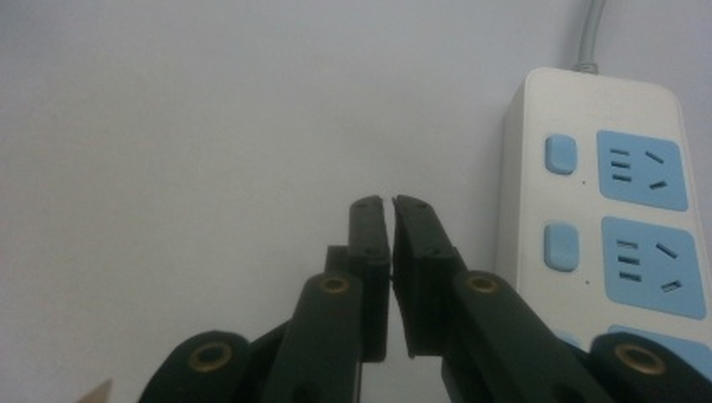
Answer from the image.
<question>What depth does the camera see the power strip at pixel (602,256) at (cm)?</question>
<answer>13.7</answer>
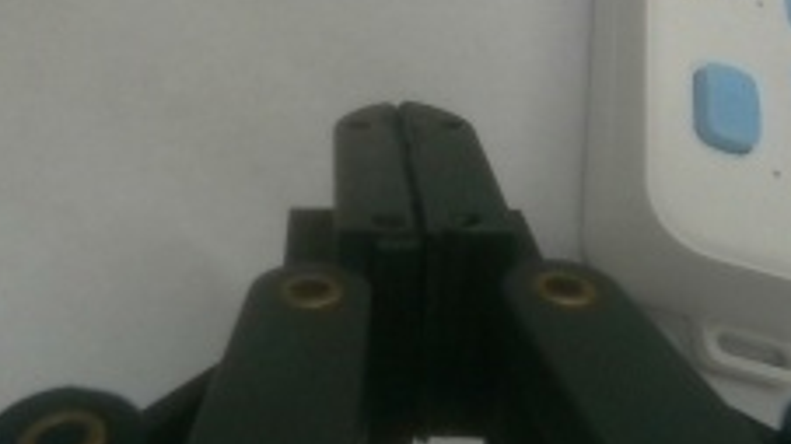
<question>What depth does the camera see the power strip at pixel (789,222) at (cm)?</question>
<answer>13.6</answer>
